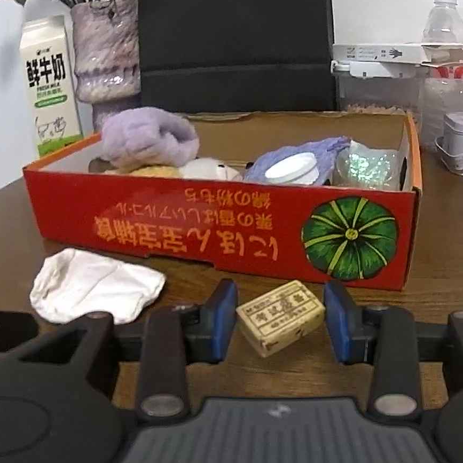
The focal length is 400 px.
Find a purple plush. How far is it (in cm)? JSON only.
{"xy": [149, 139], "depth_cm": 29.3}
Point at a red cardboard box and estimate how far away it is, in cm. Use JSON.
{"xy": [226, 232], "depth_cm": 25.9}
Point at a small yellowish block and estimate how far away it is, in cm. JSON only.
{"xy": [281, 318], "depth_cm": 13.5}
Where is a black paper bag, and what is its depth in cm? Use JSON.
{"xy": [234, 13], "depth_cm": 44.1}
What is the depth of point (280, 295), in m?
0.144
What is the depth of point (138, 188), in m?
0.265
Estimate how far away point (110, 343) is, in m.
0.082
